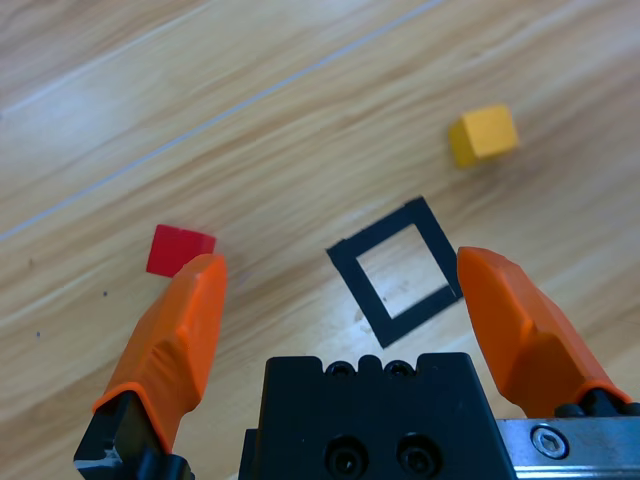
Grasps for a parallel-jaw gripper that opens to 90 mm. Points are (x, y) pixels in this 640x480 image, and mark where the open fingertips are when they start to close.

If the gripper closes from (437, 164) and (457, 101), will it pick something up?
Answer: No

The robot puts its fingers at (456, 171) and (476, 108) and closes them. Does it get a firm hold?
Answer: Yes

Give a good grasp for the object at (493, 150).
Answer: [[470, 104], [495, 176]]

